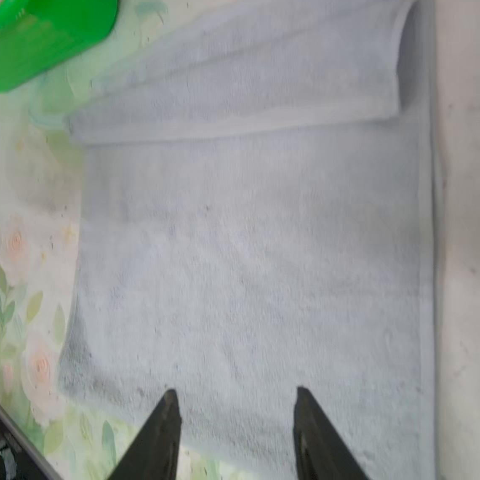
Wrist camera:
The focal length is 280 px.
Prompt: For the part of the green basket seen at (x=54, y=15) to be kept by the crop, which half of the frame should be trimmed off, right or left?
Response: right

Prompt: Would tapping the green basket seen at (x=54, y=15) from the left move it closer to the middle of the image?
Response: yes

